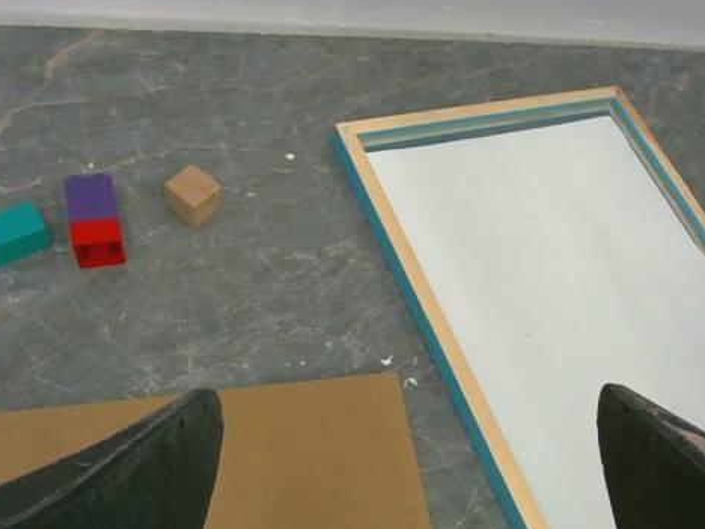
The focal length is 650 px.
Input: How much more must the gripper move forward for its fingers to be level with the teal block?
Options: 24.1cm | 11.5cm
Output: 24.1cm
Input: lateral delta fingertips to the small wooden cube
Options: 16.3cm right | 16.3cm left
Output: 16.3cm left
Input: Tell me the sideways distance I'd have to cover to line up with the teal block.
Options: 27.5cm right | 27.5cm left
Output: 27.5cm left
Input: How far ahead of the fingertips is the small wooden cube, measured along the gripper's pointing direction?
Options: 30.0cm | 63.4cm | 14.2cm | 133.8cm
Output: 30.0cm
